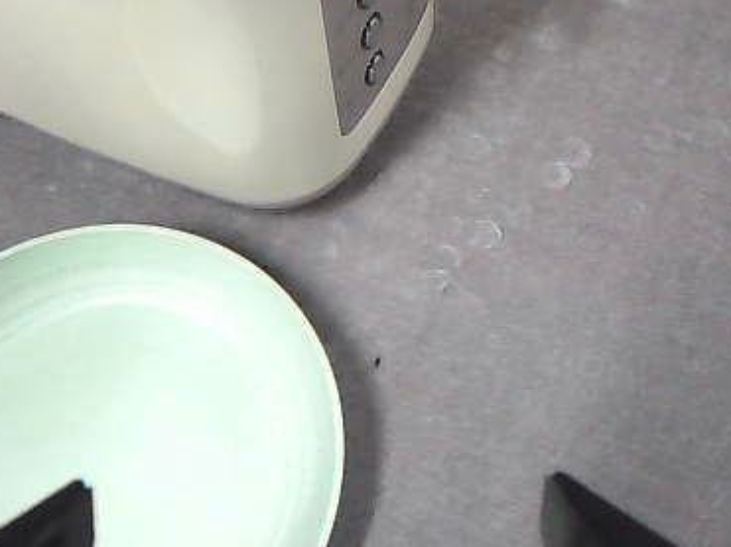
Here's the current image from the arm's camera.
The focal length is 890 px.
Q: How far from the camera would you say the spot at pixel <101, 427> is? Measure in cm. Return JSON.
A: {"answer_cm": 35.5}
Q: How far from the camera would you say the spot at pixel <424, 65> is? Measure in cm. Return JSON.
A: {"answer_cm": 43.3}
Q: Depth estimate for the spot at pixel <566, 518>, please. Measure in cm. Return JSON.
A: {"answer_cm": 11.1}
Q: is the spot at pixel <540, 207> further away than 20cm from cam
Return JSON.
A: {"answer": true}
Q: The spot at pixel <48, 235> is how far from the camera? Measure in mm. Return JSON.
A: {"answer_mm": 403}
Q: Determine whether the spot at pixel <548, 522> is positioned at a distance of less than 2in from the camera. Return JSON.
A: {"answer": false}
